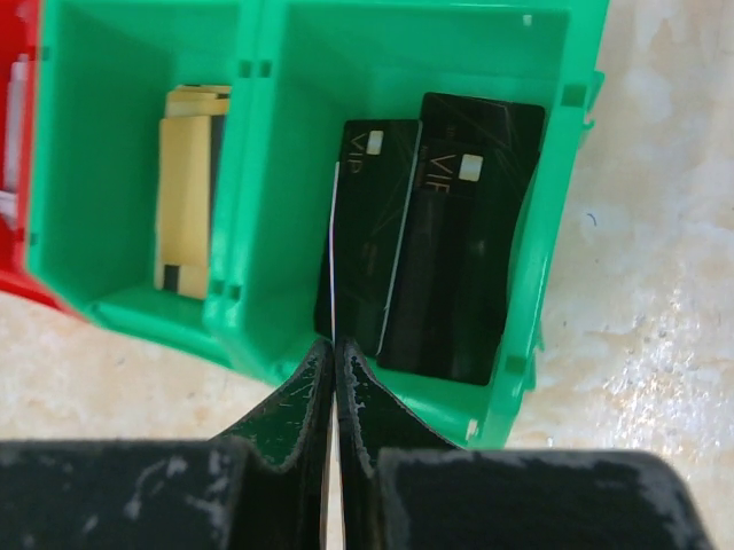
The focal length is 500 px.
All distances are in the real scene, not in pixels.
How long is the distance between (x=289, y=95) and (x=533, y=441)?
0.642ft

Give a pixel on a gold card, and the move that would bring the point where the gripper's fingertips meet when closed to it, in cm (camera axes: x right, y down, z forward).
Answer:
(186,195), offset (-9.4, -6.7, 13.3)

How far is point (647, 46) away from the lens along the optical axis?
215 millimetres

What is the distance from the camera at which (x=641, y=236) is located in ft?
0.73

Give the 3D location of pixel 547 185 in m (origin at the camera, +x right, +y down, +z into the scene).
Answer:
(0.057, -0.028, 0.159)

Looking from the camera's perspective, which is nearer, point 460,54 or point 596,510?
point 596,510

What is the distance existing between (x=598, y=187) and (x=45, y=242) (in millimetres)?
265

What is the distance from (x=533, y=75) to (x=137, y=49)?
0.20 metres

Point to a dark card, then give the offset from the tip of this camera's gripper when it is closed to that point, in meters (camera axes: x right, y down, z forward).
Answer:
(366, 253), offset (0.009, -0.031, 0.087)

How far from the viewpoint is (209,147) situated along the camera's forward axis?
27.3 centimetres

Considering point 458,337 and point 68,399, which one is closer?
point 458,337

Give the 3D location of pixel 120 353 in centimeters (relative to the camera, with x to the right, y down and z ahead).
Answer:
(-16.7, 5.3, 32.9)

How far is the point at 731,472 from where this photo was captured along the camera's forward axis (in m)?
0.22

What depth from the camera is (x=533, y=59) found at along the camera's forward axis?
19.4 cm

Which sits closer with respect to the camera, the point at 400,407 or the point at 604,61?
the point at 400,407

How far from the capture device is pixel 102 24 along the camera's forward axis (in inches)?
9.44

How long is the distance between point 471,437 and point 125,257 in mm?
218

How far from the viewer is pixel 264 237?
0.665 feet

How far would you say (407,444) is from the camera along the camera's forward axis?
0.246ft
